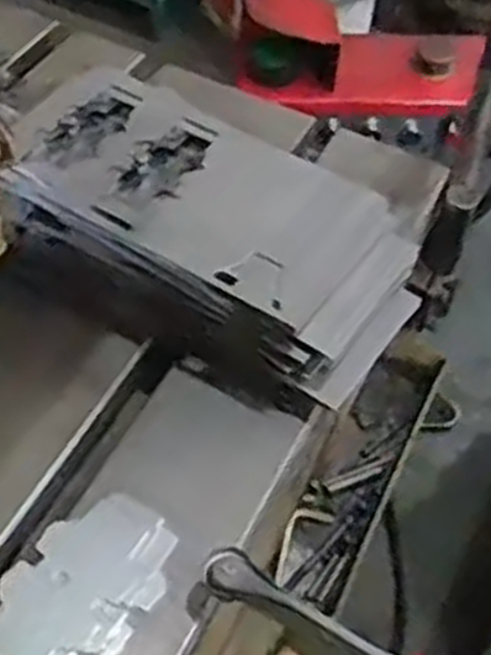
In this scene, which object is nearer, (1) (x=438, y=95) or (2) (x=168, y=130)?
(2) (x=168, y=130)

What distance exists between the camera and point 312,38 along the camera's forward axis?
1.30 meters

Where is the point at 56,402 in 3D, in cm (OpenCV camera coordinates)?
(-12.9, 5.0, 65.9)

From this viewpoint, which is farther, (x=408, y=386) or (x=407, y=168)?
(x=408, y=386)

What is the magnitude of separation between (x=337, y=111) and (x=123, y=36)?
1.66 metres

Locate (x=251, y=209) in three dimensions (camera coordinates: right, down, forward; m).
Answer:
(0.004, -0.082, 0.661)

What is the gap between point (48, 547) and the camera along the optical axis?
58.6cm

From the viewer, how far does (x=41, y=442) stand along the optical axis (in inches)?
25.23

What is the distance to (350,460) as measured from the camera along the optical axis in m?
0.96

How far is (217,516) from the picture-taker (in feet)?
2.13

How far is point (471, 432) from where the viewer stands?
6.258 feet

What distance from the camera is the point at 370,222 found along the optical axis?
2.275ft

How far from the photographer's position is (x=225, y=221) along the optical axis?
0.65 m

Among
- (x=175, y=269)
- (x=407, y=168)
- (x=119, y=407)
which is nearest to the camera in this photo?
(x=175, y=269)

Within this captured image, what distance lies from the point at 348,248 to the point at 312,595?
342 mm

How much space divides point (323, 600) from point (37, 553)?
36.1 cm

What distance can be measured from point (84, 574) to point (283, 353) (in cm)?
18.4

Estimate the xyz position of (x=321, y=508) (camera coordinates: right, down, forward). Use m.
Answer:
(0.071, 0.168, 0.925)

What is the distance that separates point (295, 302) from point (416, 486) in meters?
1.37

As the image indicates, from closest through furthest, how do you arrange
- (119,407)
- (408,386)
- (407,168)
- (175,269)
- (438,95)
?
(175,269), (119,407), (407,168), (408,386), (438,95)

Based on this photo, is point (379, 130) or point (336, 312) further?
point (379, 130)

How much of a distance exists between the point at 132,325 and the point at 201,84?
295 millimetres

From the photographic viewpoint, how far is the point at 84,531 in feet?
1.95
